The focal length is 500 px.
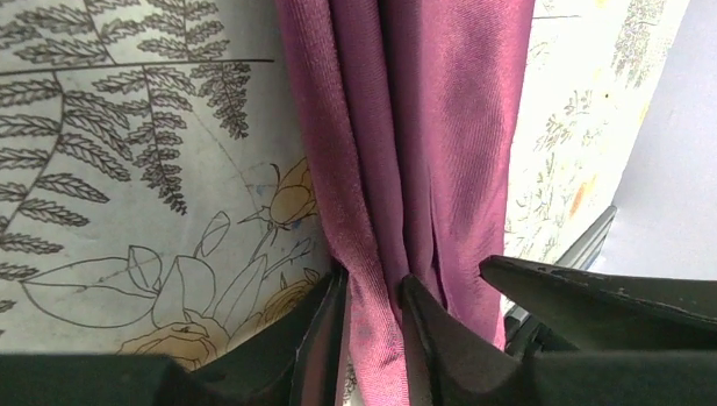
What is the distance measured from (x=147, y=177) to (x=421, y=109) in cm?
6.6

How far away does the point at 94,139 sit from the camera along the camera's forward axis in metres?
0.079

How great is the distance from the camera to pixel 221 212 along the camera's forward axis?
0.105 m

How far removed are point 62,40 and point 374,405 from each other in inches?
6.33

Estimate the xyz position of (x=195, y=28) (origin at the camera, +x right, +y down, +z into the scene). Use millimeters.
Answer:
(-27, -29, 86)

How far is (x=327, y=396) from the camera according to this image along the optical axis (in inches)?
4.70

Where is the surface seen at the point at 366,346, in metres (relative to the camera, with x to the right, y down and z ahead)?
(0.003, 0.049, 0.170)

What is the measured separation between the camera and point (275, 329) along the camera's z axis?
0.321ft

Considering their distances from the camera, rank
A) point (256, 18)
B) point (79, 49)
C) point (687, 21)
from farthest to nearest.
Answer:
point (687, 21)
point (256, 18)
point (79, 49)

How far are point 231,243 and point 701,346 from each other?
118 millimetres

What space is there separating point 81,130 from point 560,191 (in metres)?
0.345

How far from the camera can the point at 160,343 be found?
105mm

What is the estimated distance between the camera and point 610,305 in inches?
5.54

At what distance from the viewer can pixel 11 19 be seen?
6.5 centimetres

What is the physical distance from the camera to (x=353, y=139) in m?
0.120

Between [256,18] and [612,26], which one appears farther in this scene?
[612,26]

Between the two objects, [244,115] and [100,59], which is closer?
[100,59]

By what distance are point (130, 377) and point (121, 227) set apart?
5.9cm

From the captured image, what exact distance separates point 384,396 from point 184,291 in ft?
0.363

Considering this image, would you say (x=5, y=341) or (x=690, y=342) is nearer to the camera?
(x=5, y=341)

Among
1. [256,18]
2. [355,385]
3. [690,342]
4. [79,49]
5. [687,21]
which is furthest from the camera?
[687,21]

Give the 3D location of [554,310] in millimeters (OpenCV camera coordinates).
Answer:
(63, 34, 157)

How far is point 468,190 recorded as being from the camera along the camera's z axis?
0.164 m
